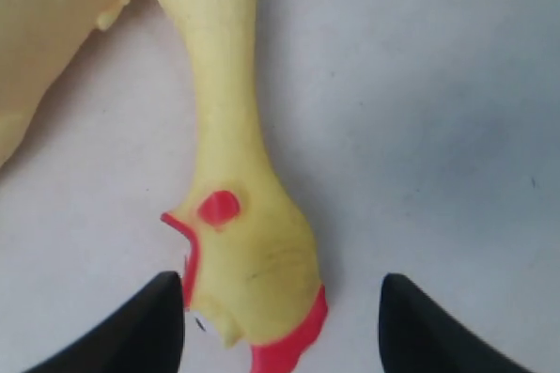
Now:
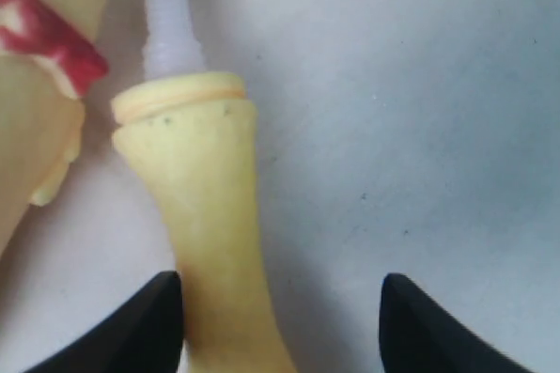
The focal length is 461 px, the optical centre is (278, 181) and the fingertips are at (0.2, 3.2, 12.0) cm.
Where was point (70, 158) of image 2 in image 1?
[124, 2]
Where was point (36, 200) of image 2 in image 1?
[100, 24]
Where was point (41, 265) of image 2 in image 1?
[89, 92]
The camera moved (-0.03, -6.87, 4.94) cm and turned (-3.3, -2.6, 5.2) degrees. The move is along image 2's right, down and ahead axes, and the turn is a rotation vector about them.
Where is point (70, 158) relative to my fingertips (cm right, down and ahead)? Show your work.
In image 1: (124, 2)
Lens distortion: small
Without the rotation = (124, 2) rotated by (3.3, 2.6, -5.2) degrees = (127, -12)
Disparity in y = -12 - 158 = -170 px
Pixels from centre = -12 - 181 = -193 px
Depth = (focal length · move down - pixels from centre · move ahead) / disparity = (461 · (-6.87) - (-193) · 4.94) / (-170) = (-3167.07 - (-953.42)) / (-170) = -2213.65 / (-170) = 13.0 cm
Right of the camera = (x - centre x) · depth / focal length = (70 - 278) · 13.0 / 461 = -5.9 cm
Down from the camera = (y - centre y) · depth / focal length = (158 - 181) · 13.0 / 461 = -0.6 cm
From the fingertips = (right, down, depth) - fingertips = (-5.9, -0.6, 13.0) - (0.2, 3.2, 12.0) = (-6.1, -3.8, 1.0) cm
Would closing now pinch that exact spot? no
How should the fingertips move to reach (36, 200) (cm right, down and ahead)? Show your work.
In image 1: (100, 24)
Lens distortion: small
Without the rotation = (100, 24) rotated by (3.3, 2.6, -5.2) degrees = (106, 13)
Disparity in y = 13 - 200 = -187 px
Pixels from centre = 13 - 181 = -168 px
Depth = (focal length · move down - pixels from centre · move ahead) / disparity = (461 · (-6.87) - (-168) · 4.94) / (-187) = (-3167.07 - (-829.92)) / (-187) = -2337.15 / (-187) = 12.5 cm
Right of the camera = (x - centre x) · depth / focal length = (36 - 278) · 12.5 / 461 = -6.6 cm
Down from the camera = (y - centre y) · depth / focal length = (200 - 181) · 12.5 / 461 = 0.5 cm
From the fingertips = (right, down, depth) - fingertips = (-6.6, 0.5, 12.5) - (0.2, 3.2, 12.0) = (-6.8, -2.7, 0.5) cm
Would closing now pinch that exact spot? no
